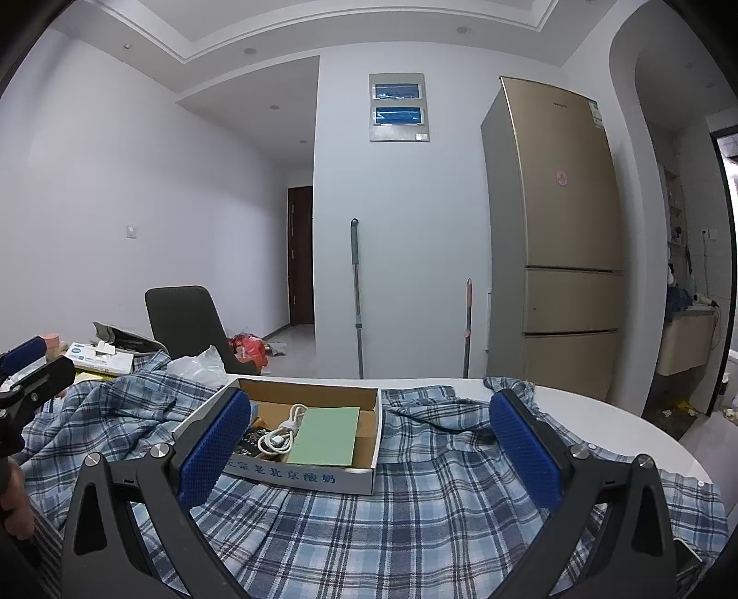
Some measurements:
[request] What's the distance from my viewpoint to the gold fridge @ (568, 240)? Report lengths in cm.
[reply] around 85.1 cm
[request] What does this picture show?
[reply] A gripper's two blue-padded fingers face a table covered with blue plaid cloth and holding a shallow box of items, with a tall gold fridge against the wall behind.
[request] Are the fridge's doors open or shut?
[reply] The fridge's doors are shut.
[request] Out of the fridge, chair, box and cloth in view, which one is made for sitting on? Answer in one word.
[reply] Chair
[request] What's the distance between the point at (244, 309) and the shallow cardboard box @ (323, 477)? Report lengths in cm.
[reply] around 312.0 cm
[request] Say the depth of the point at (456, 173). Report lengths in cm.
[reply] around 133.3 cm
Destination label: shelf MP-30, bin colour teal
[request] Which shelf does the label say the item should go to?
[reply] Shelf MP-30
